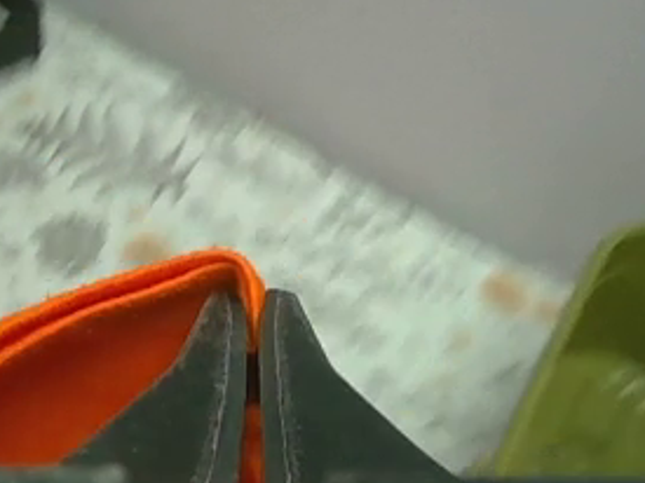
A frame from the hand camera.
Between pixel [160, 458] and pixel [343, 8], the one lying at greater depth is pixel [343, 8].
Between pixel [573, 366] and pixel [385, 177], the one lying at greater depth is pixel [385, 177].
Between pixel [341, 130] and pixel [601, 109], the one lying at greater depth is pixel [341, 130].
The camera sees pixel [498, 162] at a depth of 760 mm.
Pixel [601, 109] and pixel [341, 130] are 228 mm apart.
